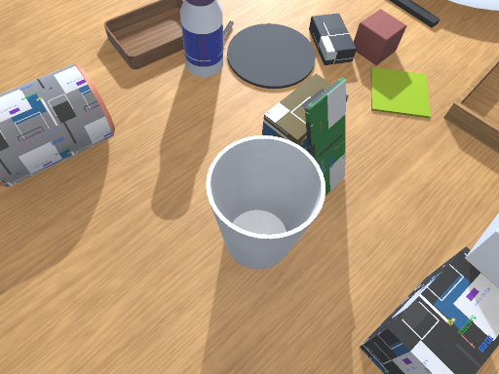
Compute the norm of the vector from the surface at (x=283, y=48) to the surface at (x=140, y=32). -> approximately 170 mm
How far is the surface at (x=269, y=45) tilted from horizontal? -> approximately 0 degrees
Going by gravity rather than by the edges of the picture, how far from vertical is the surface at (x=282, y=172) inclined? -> approximately 8 degrees
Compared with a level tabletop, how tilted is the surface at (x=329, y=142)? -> approximately 74 degrees
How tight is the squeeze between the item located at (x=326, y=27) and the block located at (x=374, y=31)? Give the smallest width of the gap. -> approximately 6 mm
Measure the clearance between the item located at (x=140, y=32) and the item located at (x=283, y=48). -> approximately 31 mm
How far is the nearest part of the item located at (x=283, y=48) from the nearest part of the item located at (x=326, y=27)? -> approximately 5 mm
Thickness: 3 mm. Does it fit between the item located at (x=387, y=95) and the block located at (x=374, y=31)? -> yes
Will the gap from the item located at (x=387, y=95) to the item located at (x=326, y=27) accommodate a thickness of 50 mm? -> no
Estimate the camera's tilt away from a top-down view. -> approximately 30 degrees
